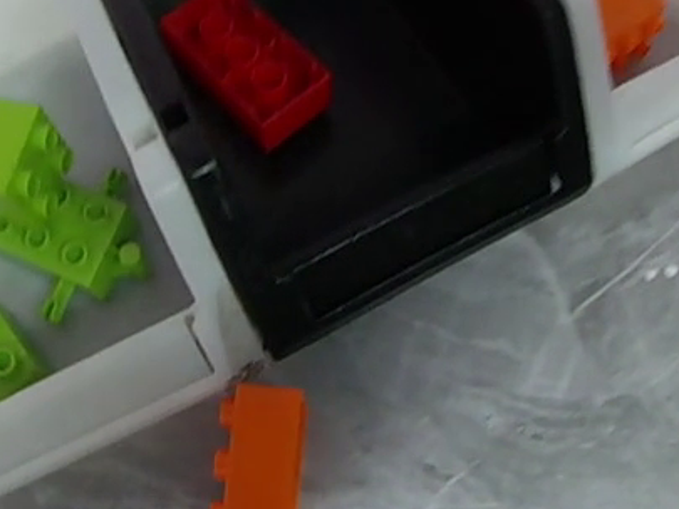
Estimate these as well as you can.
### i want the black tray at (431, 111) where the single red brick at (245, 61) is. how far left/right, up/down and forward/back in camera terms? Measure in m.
left 0.070, up 0.017, back 0.012

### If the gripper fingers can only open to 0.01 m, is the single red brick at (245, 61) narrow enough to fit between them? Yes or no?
no

